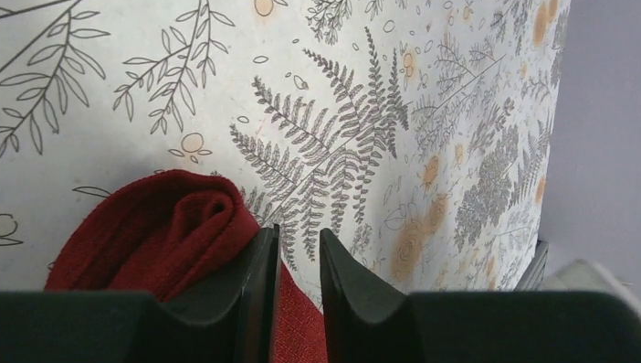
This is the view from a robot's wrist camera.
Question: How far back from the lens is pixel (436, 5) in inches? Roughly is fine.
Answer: 9 in

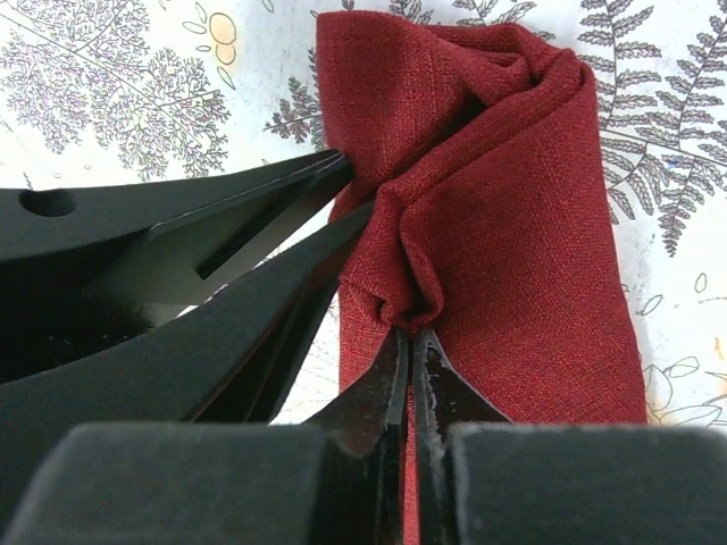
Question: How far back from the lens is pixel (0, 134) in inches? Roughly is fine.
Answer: 10 in

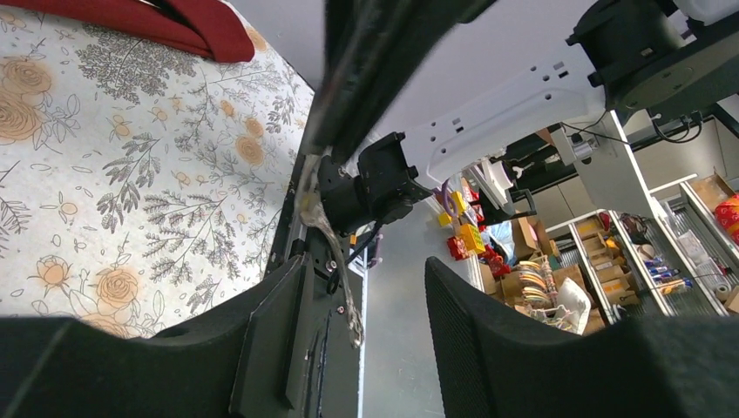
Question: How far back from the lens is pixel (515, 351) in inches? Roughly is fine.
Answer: 2 in

